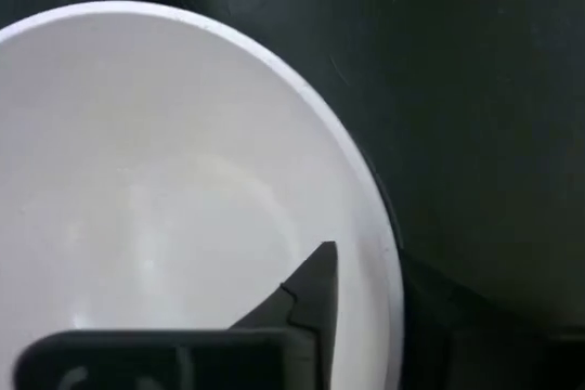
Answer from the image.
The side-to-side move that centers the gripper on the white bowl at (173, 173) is 78 mm to the left.
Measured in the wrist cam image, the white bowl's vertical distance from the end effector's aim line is 13 mm up.
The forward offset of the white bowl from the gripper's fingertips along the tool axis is 53 mm.
